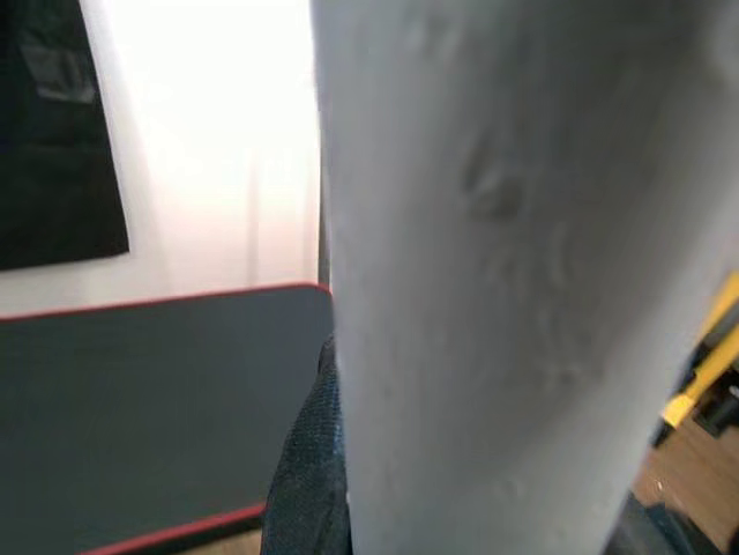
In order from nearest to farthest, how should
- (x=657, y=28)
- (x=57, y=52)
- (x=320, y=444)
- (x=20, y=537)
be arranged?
(x=657, y=28)
(x=320, y=444)
(x=20, y=537)
(x=57, y=52)

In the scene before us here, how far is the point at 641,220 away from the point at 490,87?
1.8cm

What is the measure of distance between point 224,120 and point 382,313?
0.85m

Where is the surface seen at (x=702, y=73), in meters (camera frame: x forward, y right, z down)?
(0.039, 0.028, -0.016)

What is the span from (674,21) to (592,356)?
0.098 feet

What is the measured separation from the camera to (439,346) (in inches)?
1.87

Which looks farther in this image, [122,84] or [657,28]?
[122,84]

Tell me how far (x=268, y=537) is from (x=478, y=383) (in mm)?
39

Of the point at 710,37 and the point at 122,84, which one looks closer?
the point at 710,37

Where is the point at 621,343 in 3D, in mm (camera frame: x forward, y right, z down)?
(46, 25, 7)

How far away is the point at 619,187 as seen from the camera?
41mm

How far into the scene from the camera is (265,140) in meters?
0.88

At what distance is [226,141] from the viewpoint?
0.84m

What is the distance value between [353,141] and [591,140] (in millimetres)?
21

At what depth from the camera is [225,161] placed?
2.833 ft

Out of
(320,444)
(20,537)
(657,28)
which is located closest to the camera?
(657,28)

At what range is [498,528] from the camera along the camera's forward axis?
0.178 feet

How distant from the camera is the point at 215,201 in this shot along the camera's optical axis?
0.90 meters

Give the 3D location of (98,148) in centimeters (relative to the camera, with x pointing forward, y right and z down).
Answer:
(71.5, -41.6, -18.7)

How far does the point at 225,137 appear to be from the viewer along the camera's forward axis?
0.84 metres

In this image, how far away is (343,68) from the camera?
0.04 metres

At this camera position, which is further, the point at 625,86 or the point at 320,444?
the point at 320,444

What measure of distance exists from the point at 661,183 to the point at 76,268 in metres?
0.96
